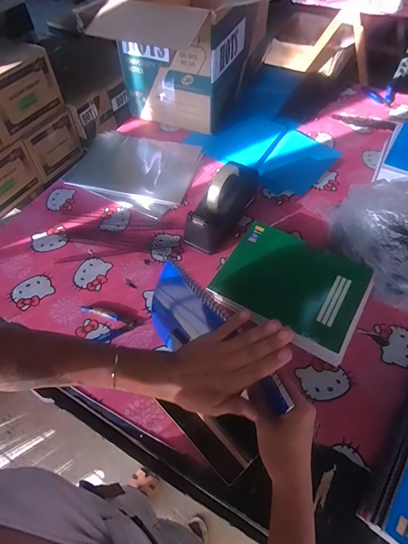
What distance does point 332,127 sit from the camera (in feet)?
3.336

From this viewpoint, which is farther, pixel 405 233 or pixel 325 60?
pixel 325 60

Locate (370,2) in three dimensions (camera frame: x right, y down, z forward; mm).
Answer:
(844, -1367, 1783)

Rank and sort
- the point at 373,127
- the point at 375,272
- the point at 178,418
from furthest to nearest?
the point at 373,127
the point at 375,272
the point at 178,418

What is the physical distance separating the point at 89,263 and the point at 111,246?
2.45 inches

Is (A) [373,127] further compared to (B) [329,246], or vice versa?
(A) [373,127]

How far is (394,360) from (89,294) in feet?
1.911

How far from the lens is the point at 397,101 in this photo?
3.564 feet

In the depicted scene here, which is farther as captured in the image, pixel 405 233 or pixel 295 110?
pixel 295 110

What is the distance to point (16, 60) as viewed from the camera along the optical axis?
1696mm

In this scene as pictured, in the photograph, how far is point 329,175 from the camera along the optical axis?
2.925 ft

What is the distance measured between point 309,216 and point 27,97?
172.1 centimetres

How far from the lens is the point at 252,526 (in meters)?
0.476

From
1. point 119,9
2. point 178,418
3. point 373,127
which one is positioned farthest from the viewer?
point 373,127

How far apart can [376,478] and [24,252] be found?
77.6cm

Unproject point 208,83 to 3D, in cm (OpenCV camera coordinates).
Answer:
(1.0, -48.7, 88.7)

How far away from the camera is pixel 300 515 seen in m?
0.335

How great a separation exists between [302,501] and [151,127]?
3.245 ft

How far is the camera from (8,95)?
1.676 metres

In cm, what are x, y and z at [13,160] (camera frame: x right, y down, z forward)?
(-104.4, -60.6, 182.9)

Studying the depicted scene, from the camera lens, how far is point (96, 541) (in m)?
0.252

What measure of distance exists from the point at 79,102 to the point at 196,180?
159.9 cm

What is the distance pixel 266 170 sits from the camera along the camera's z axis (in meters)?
0.906
